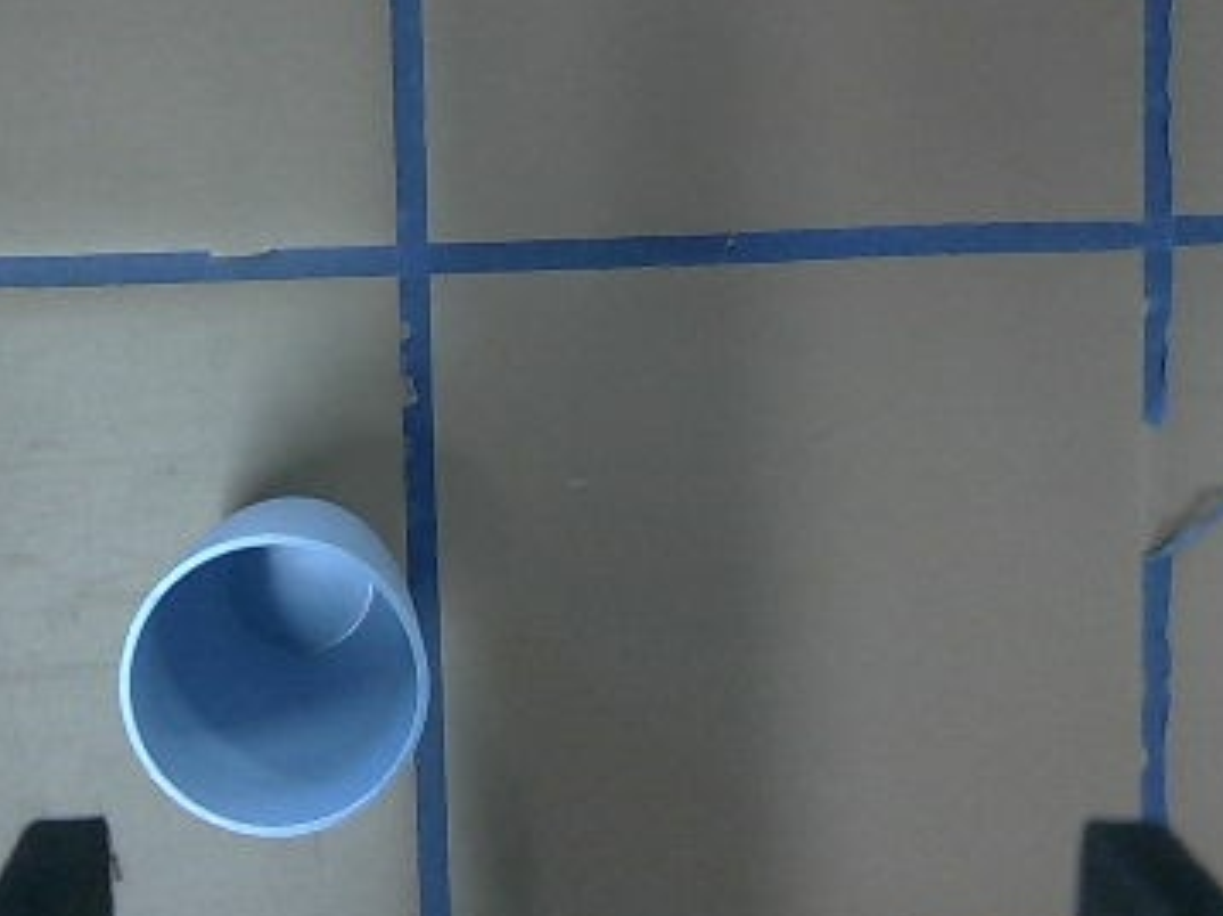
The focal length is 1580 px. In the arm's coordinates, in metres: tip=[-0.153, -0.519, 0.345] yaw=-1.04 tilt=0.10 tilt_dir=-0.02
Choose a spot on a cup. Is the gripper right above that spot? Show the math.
Cup: at (271, 678)
Spot straight below the gripper: (449, 443)
Error right in the image ≈ -0.058 m
Error up in the image ≈ -0.071 m
Image right, in the arm's axes = (cos(yaw), sin(yaw)) = (cos(-1.04), sin(-1.04)) = (0.506, -0.862)
Image up, in the arm's axes = (-sin(yaw), cos(yaw)) = (0.862, 0.506)
Move = error right × image right + error up × image up = -0.058 × (0.506, -0.862) + (-0.071) × (0.862, 0.506) = (-0.091, 0.014) m
Target = tip + move = (-0.153, -0.519) + (-0.091, 0.014) = (-0.244, -0.505) m
Distance to move = √((-0.091)² + 0.014²) = 0.092 m
Lined up (within 0.02 m)? 0.092 ≥ 0.02, so no
